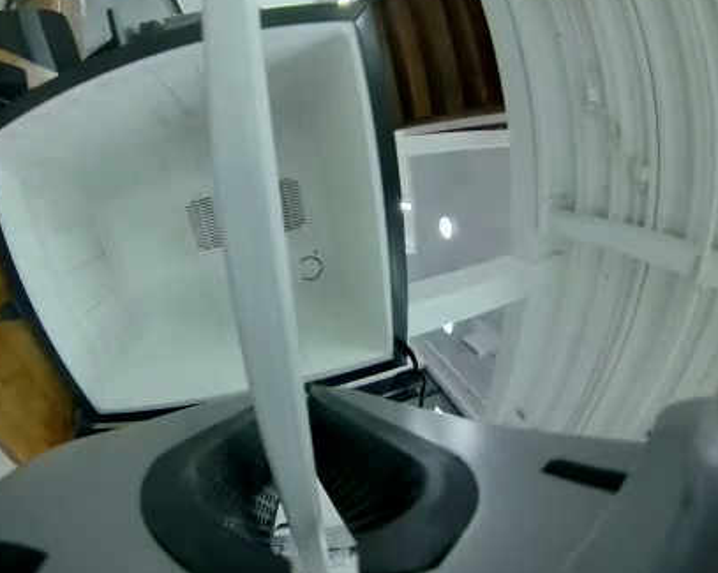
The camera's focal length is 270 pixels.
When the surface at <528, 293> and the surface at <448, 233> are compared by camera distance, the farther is the surface at <448, 233>.
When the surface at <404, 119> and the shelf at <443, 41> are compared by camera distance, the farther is the surface at <404, 119>.
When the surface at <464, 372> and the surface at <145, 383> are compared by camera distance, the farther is the surface at <464, 372>.
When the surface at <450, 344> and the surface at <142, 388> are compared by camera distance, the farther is the surface at <450, 344>.
